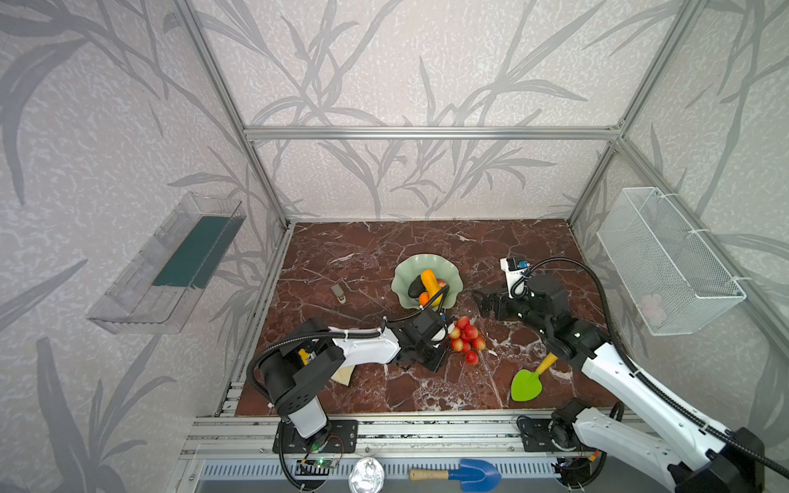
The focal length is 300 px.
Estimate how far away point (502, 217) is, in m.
1.27
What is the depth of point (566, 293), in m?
0.57
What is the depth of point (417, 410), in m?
0.80
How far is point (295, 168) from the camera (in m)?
1.08
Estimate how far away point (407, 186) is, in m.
1.16
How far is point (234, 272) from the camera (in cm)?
95.6
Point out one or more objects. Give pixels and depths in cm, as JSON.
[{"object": "silver metal can top", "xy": [365, 474], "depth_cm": 66.1}, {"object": "small grey block", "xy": [338, 292], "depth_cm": 98.6}, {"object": "green toy spatula yellow handle", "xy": [526, 385], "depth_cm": 83.4}, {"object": "blue toy shovel wooden handle", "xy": [476, 475], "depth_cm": 70.6}]
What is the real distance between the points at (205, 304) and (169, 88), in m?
0.54
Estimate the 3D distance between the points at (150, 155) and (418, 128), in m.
0.69
